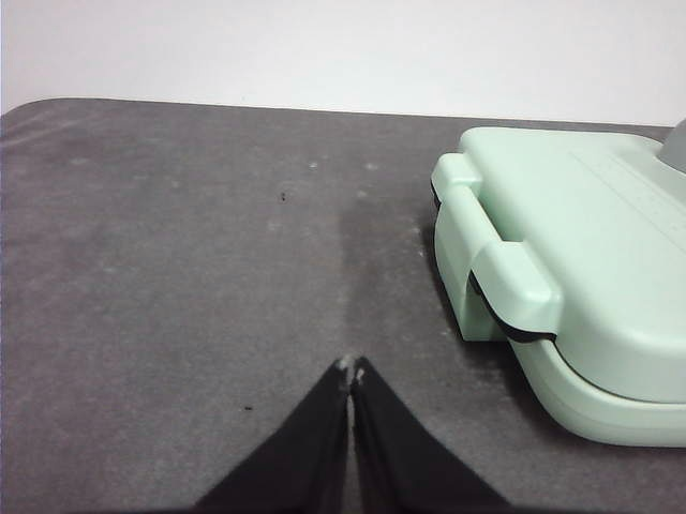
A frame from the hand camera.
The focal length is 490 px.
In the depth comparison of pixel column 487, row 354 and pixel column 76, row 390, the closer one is pixel column 76, row 390.
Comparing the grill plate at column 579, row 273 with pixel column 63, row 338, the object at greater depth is pixel column 63, row 338.
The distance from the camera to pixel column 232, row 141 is 0.566m.
